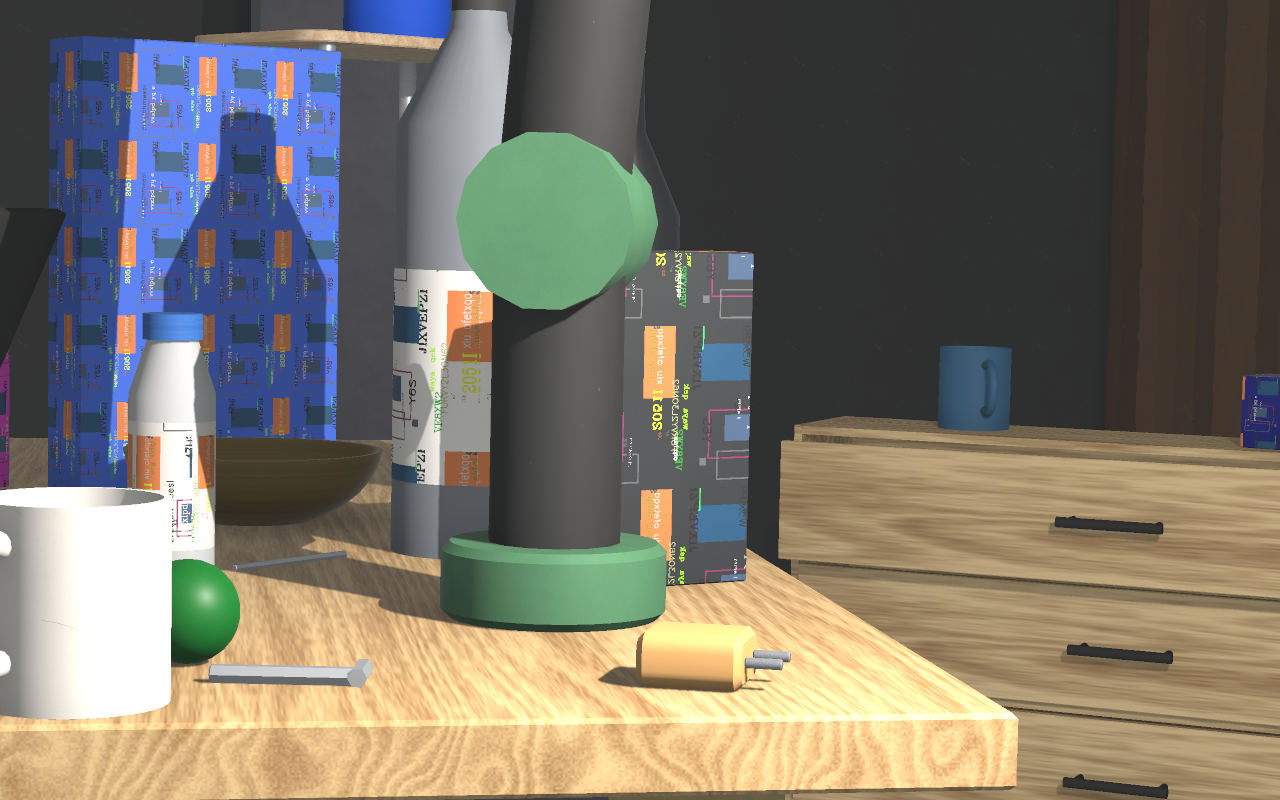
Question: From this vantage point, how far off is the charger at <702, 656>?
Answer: 103.3 cm

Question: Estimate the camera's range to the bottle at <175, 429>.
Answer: 130.4 cm

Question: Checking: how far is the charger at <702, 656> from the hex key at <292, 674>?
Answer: 16.1 cm

